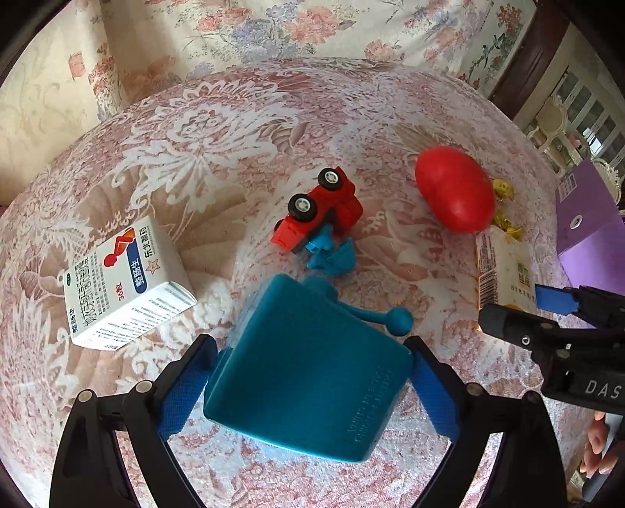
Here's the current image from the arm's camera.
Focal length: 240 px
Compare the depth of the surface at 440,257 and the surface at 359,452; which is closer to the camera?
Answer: the surface at 359,452
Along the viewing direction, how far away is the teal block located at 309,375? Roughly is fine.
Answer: 68 millimetres
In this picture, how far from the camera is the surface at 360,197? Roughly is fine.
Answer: 156 millimetres
